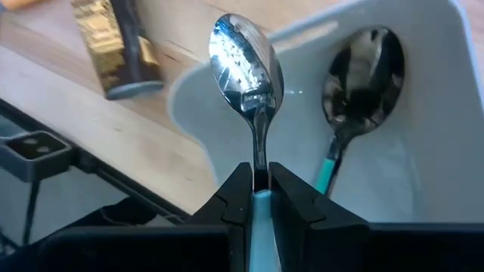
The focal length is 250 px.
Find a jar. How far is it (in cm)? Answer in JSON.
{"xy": [117, 49], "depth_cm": 18.6}
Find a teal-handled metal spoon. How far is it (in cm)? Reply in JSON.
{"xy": [246, 68], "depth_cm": 9.9}
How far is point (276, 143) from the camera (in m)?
0.204
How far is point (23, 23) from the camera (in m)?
0.269
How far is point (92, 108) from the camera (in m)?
0.263
